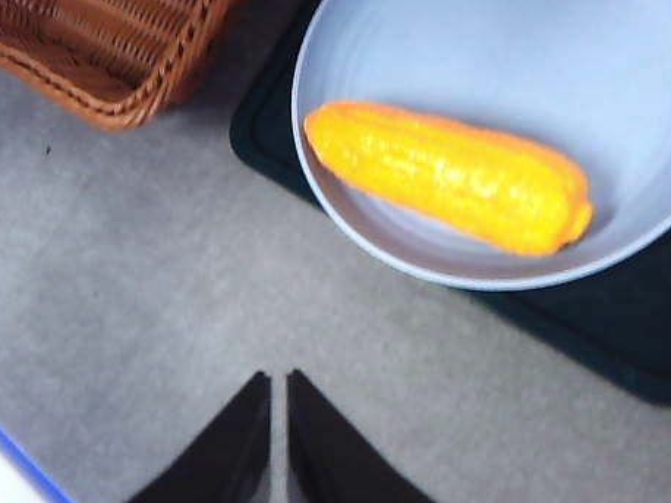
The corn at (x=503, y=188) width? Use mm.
43 mm.
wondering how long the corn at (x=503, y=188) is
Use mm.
136 mm.
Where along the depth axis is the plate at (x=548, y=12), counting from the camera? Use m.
0.331 m.
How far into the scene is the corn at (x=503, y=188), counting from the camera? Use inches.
10.9 in.
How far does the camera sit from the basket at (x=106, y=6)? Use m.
0.438 m.
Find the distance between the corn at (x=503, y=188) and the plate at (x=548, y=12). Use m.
0.113 m.
